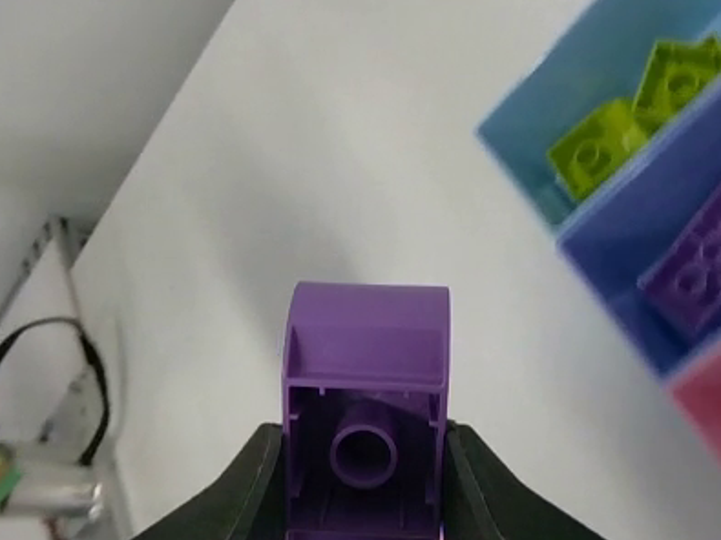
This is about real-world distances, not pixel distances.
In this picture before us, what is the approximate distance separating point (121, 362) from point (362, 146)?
32.6 cm

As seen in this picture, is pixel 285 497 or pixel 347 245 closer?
pixel 285 497

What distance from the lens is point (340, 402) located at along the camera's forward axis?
14.2 cm

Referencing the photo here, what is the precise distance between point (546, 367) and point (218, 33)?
1.543ft

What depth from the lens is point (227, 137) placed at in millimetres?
625

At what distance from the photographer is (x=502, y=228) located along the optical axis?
0.400m

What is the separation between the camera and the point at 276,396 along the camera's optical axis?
49.9 cm

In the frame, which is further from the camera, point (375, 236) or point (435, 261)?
point (375, 236)

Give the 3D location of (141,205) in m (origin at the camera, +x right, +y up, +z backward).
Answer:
(-0.211, 0.061, -0.705)

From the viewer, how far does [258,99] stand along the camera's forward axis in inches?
23.76

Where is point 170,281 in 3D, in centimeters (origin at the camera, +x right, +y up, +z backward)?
(-16.6, -1.1, -63.6)

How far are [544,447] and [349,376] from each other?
0.242 meters

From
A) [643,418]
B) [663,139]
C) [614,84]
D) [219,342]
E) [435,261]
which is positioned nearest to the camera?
[663,139]

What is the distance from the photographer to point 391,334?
13.7 centimetres

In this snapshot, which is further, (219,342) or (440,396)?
(219,342)

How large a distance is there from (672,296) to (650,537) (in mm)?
106

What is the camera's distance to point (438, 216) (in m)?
0.434

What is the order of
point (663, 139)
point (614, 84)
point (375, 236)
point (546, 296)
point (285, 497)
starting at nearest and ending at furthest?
point (285, 497) < point (663, 139) < point (614, 84) < point (546, 296) < point (375, 236)

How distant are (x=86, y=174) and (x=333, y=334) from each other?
0.780m

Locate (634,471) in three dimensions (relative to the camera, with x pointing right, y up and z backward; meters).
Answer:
(0.124, -0.091, -0.314)

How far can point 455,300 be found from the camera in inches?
16.15

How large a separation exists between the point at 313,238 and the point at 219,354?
0.125m

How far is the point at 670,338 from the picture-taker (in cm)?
29.9
